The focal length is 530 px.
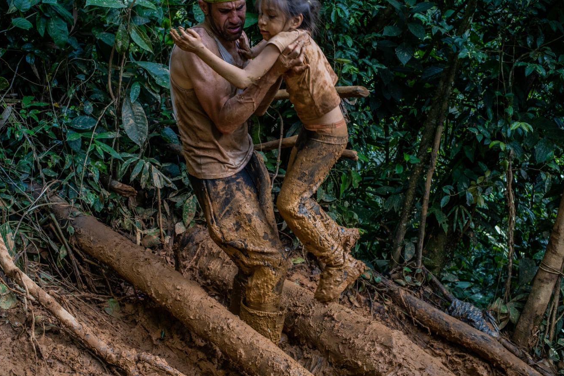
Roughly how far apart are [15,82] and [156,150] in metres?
1.30

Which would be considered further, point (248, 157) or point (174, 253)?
point (174, 253)

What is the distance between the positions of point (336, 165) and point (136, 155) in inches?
69.1

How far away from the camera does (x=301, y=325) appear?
365 centimetres

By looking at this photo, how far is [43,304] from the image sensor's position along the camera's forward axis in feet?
9.37

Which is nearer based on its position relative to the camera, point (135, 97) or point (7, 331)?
point (7, 331)

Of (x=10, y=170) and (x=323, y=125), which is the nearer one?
(x=323, y=125)

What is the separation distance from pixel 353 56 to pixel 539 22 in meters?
1.46

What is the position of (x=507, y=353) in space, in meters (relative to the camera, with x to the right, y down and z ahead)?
(1.61, 1.18, 3.86)

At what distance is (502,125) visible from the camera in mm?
4315

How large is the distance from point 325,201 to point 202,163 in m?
1.96

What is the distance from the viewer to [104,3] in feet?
11.3

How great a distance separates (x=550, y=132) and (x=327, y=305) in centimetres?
230

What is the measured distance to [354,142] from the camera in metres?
4.95

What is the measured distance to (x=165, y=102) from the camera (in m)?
4.74

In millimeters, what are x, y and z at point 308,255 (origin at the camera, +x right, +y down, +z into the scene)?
(229, 598, 4707)

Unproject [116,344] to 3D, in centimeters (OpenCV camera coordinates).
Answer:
(-102, 96, 322)

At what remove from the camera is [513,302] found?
14.9ft

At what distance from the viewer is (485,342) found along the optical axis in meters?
3.93

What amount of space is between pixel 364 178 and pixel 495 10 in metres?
1.86

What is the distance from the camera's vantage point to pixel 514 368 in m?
3.78
